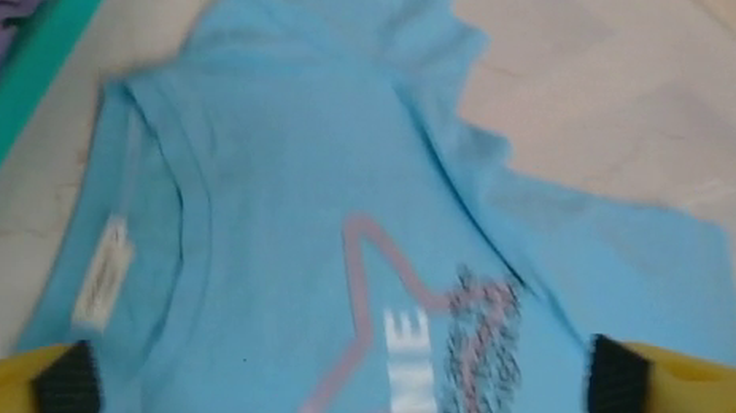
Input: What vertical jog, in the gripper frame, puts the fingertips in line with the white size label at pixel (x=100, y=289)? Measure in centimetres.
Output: 11.9 down
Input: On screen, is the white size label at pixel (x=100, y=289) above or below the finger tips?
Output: above
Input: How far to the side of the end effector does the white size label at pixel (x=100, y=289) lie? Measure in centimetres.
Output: 11.1 to the left
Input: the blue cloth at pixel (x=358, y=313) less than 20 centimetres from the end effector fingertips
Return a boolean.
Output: false
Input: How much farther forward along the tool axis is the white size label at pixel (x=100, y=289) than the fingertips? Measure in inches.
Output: 6.5
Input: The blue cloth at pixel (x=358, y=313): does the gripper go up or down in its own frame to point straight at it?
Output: down
